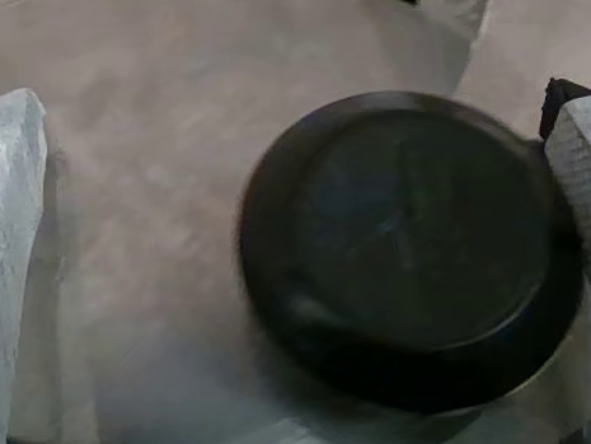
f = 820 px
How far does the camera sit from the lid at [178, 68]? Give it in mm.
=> 142mm
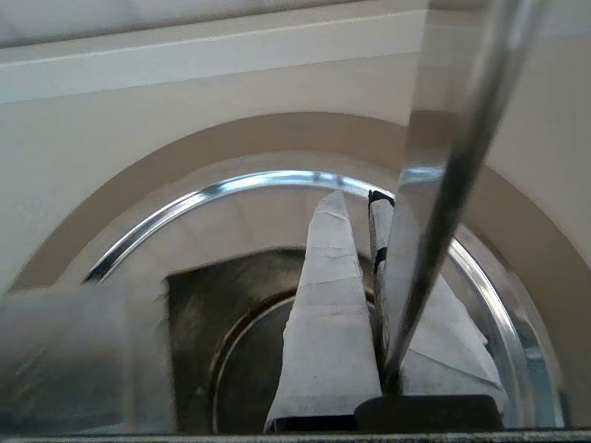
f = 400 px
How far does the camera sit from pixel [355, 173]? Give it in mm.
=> 216mm
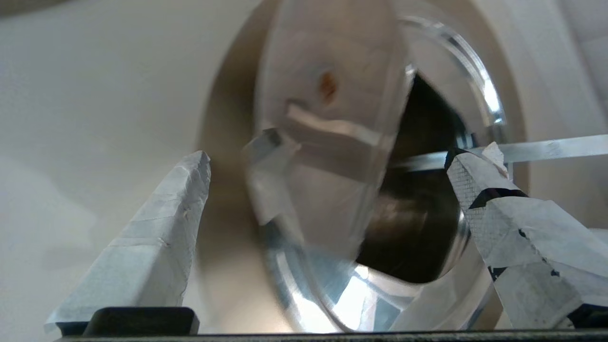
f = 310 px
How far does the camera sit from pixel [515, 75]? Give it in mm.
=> 277mm
